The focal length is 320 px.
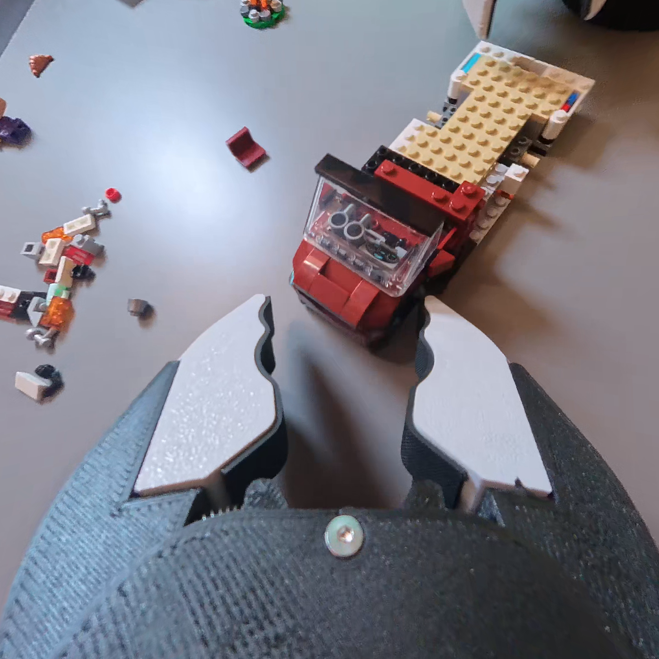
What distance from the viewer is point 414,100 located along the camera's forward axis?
18.9 cm

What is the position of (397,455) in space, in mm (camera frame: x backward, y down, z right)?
(-135, 53, 30)

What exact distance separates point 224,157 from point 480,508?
0.721ft

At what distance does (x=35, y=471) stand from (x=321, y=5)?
13.45 inches

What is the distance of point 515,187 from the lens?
144mm

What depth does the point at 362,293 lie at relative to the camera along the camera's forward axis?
4.63 inches

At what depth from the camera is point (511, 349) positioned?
0.139 meters

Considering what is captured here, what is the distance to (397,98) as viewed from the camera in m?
0.191

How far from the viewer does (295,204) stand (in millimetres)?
181

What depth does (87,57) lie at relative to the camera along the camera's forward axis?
0.821 feet

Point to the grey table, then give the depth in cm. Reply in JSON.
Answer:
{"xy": [173, 105], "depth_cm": 22.0}

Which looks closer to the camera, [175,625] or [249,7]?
[175,625]

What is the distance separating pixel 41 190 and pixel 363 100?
21.6 centimetres

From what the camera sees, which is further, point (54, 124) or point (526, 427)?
point (54, 124)

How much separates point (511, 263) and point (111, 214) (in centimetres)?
23.1

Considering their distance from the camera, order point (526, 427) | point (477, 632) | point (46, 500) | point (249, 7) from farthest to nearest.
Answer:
point (249, 7) → point (46, 500) → point (526, 427) → point (477, 632)

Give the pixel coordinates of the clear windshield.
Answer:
[371,244]

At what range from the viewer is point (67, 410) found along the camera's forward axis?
0.543 ft

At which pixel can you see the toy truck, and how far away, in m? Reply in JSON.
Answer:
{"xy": [377, 293], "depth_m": 0.117}

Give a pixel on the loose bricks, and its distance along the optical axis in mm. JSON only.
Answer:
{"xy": [55, 261], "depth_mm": 190}

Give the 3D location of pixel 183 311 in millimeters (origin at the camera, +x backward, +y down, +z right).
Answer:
(-172, -10, -76)
